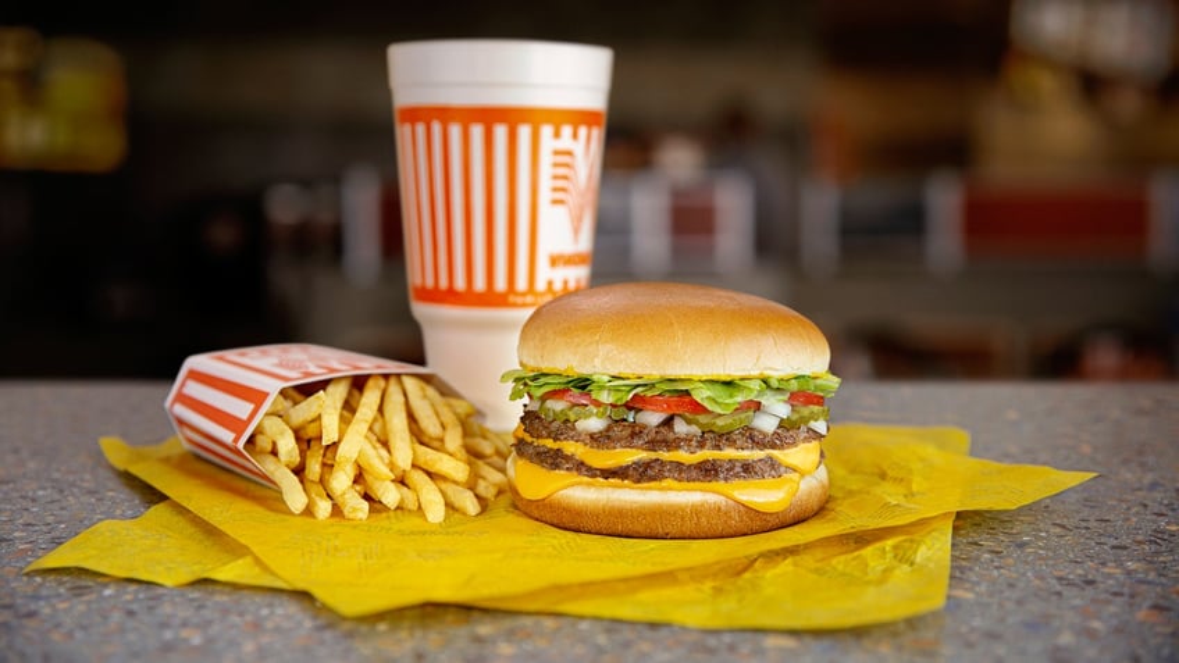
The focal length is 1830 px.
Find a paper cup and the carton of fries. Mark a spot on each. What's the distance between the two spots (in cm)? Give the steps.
Paper cup: pixel (494, 195), depth ≈ 83.0 cm
Carton of fries: pixel (338, 430), depth ≈ 73.1 cm
Gap across the image ≈ 11.6 cm
Depth gap = 83.0 - 73.1 = 9.9 cm
Distance = √(gap across the image² + depth gap²) = √(11.6² + 9.9²) = 15.3 cm
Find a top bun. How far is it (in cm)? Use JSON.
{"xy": [670, 335], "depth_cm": 70.1}
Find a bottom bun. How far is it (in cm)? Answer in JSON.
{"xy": [666, 510], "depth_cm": 68.6}
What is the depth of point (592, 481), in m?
0.696
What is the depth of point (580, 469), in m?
0.700
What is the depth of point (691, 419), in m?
0.697
